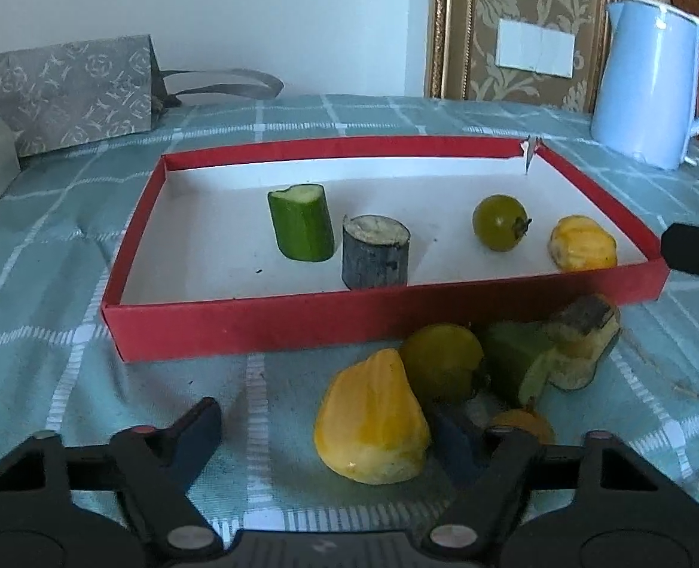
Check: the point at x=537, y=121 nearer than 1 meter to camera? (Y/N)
Y

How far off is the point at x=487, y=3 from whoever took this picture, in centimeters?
I'd estimate 63.3 centimeters.

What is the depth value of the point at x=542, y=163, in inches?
Roughly 14.2 inches.

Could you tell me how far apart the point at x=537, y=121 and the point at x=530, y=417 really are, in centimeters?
It comes to 56.3 centimeters.

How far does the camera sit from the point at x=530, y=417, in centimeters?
Approximately 14.3 centimeters.

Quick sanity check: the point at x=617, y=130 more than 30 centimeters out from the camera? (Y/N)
Y

